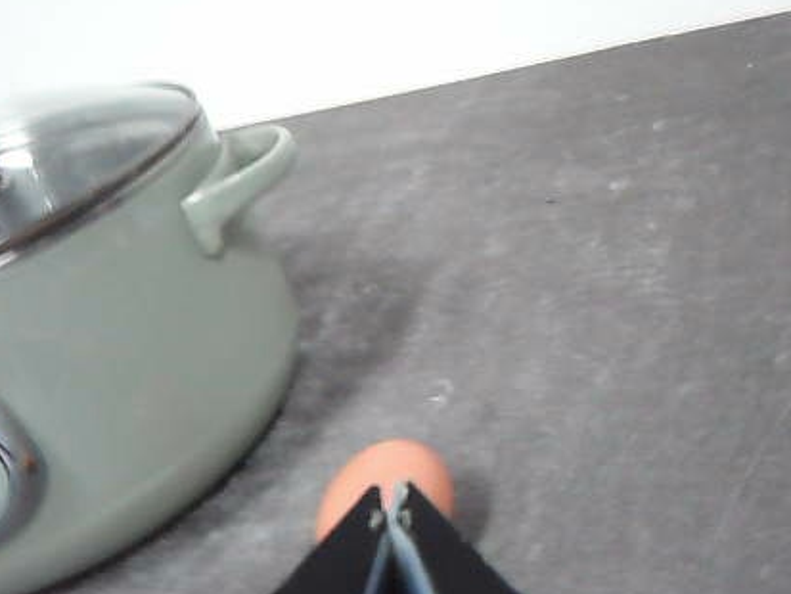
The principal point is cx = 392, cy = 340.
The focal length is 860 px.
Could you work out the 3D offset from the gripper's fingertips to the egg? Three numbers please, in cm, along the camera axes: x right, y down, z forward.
(0.0, 1.7, 16.6)

